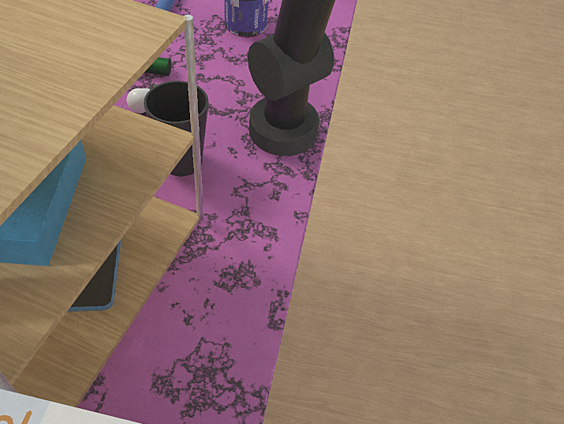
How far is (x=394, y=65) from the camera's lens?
228.6cm

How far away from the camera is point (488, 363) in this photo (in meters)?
1.50

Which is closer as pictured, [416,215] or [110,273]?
[110,273]

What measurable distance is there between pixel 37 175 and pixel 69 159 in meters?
0.16

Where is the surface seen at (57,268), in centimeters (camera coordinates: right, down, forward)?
(-19.7, 4.9, 48.3)

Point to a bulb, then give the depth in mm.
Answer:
(138, 99), 797 mm

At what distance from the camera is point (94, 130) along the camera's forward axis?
0.59 meters

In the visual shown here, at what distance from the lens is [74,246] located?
0.50 metres

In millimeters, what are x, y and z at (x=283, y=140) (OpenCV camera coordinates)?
(2, -97, 766)

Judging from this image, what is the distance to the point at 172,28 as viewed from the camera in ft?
1.56

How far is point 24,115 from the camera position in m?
0.40

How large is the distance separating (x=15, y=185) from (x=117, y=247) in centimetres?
30.6

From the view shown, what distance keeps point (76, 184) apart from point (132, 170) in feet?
0.18

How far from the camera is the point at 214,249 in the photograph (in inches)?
26.99

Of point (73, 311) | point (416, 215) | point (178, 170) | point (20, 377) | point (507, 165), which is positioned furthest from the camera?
point (507, 165)

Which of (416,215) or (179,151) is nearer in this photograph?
(179,151)

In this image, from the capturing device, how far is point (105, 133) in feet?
1.93

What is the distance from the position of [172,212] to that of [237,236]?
8.8 cm
